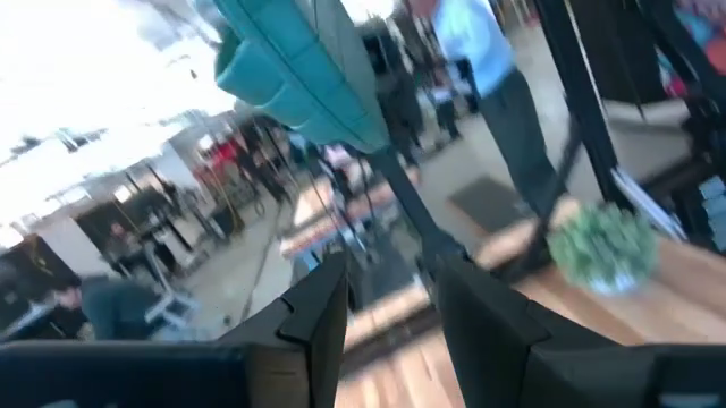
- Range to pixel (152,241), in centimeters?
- 531.7 centimeters
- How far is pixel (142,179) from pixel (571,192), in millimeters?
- 5780 millimeters
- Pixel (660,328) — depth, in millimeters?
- 517 millimeters
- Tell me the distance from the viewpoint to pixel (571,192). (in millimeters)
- 709 millimeters
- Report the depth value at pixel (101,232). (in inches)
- 190.7 inches
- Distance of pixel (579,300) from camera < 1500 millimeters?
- Yes
